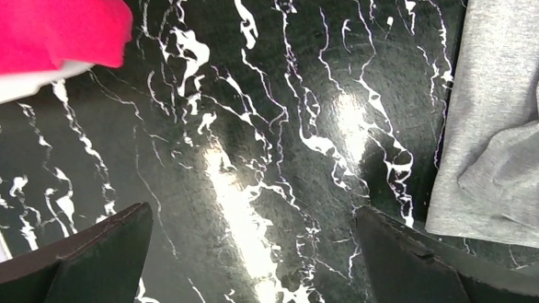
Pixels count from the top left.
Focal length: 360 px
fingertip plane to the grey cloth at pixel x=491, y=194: 0.109 m
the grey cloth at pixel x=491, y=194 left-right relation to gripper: Right
